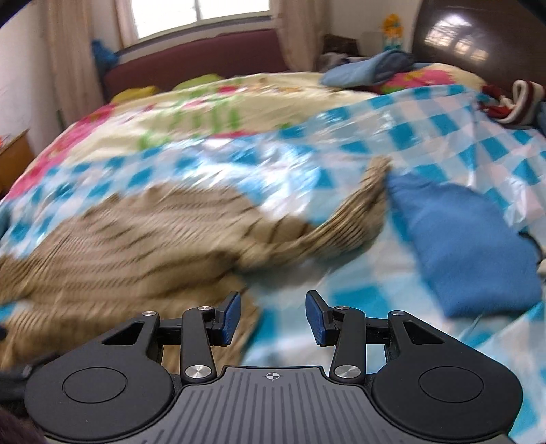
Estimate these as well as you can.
- So how far away from us is the sweater @ (137, 246) in this picture?
- 28.7 cm.
- Which is closer to where the photo was taken from, point (415, 118) or the folded blue cloth @ (468, 252)?
- The folded blue cloth @ (468, 252).
- From the camera's point of view, is point (279, 362) or point (148, 61) farther away?
- Point (148, 61).
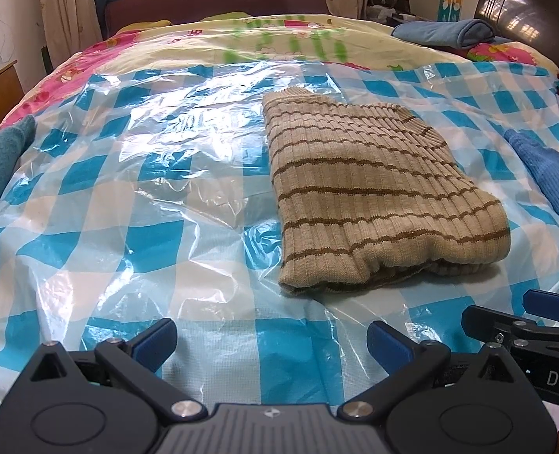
- So how far away from us is the blue-and-white checked plastic sheet @ (121, 202) in this picture?
- 26.0 cm.
- Which is closer to where the photo was taken from, point (296, 156) or point (435, 218)?
- Point (435, 218).
- From the camera's point of view, is point (274, 331) or point (295, 195) farther away?
- Point (295, 195).
